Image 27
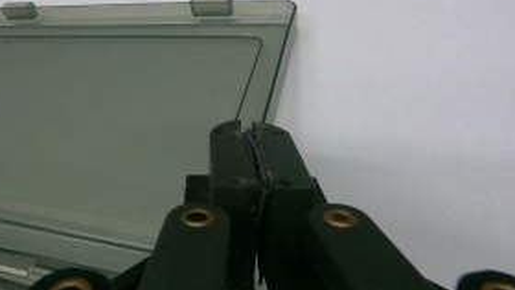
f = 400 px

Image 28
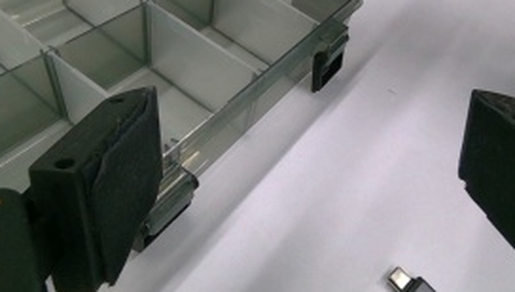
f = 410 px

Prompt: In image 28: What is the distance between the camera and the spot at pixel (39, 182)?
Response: The spot at pixel (39, 182) is at a depth of 7.0 centimetres.

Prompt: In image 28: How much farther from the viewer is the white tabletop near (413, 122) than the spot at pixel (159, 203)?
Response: With the spot at pixel (159, 203) set to zero depth, the white tabletop near (413, 122) sits at 8.6 centimetres.

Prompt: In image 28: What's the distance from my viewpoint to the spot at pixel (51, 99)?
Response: In camera coordinates, the spot at pixel (51, 99) has a depth of 17.2 centimetres.

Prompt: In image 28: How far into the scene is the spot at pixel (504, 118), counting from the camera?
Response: The camera sees the spot at pixel (504, 118) at a depth of 8.3 centimetres.

